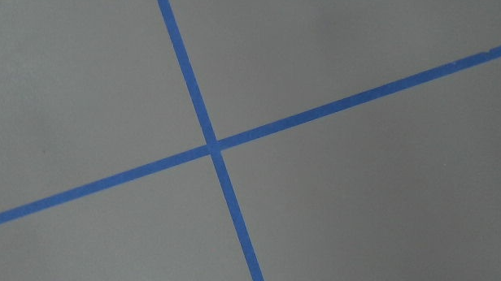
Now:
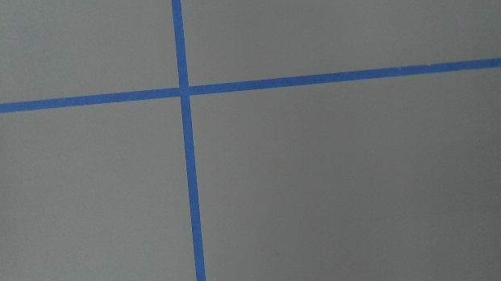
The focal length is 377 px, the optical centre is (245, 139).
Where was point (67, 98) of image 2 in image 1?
[85, 186]
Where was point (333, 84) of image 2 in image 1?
[381, 99]
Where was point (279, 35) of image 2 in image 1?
[306, 57]
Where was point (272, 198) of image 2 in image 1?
[341, 244]
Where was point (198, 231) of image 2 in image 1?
out of view
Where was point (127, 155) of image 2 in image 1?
[167, 234]
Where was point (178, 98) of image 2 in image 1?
[208, 157]
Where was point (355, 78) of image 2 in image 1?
[404, 86]
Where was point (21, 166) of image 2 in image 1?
[54, 273]
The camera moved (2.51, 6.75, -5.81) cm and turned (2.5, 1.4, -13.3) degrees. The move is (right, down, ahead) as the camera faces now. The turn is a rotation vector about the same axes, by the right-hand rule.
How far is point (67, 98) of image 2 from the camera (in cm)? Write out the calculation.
In image 1: (85, 186)
Lens distortion: small
Corrected for the turn = (85, 186) rotated by (-2.5, -1.4, 13.3) degrees = (65, 163)
Parallax in y = 163 - 98 = 65 px
Pixels from centre = 163 - 139 = 24 px
Depth = (focal length * move down - pixels from centre * move ahead) / parallax = (377 * 6.75 - 24 * (-5.81)) / 65 = (2544.75 - (-139.44)) / 65 = 2684.19 / 65 = 41.3 cm
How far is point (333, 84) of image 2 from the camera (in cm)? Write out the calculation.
In image 1: (381, 99)
Lens distortion: small
Corrected for the turn = (381, 99) rotated by (-2.5, -1.4, 13.3) degrees = (374, 147)
Parallax in y = 147 - 84 = 63 px
Pixels from centre = 147 - 139 = 8 px
Depth = (focal length * move down - pixels from centre * move ahead) / parallax = (377 * 6.75 - 8 * (-5.81)) / 63 = (2544.75 - (-46.48)) / 63 = 2591.23 / 63 = 41.1 cm
